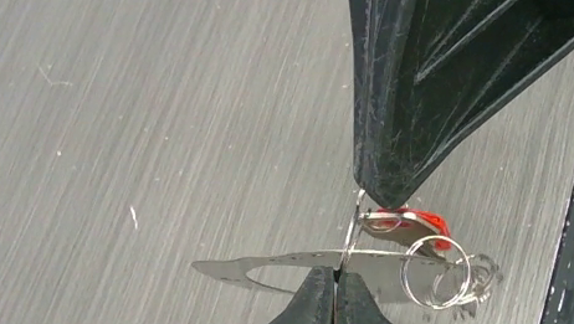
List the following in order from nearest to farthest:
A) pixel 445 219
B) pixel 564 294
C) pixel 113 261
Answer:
pixel 564 294 < pixel 445 219 < pixel 113 261

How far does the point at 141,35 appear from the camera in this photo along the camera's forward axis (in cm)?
61.1

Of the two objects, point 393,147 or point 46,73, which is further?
point 46,73

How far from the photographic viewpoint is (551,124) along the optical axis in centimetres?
43.1

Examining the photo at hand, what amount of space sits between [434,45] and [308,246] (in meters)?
0.337

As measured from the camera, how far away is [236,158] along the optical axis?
1.689 ft

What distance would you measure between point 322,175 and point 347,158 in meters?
0.027

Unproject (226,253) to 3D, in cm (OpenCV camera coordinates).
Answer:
(-5.2, 8.3, 48.2)

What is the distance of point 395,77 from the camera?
0.136 metres

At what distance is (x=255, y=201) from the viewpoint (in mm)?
492

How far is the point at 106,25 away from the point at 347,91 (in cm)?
29.9

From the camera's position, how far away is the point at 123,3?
25.16 inches

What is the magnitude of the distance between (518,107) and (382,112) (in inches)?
13.88

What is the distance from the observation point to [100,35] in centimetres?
63.1

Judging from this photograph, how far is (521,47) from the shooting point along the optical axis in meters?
0.151

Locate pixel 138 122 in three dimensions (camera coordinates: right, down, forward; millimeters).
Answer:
(-148, -39, 568)

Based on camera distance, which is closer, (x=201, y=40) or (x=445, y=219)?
(x=445, y=219)
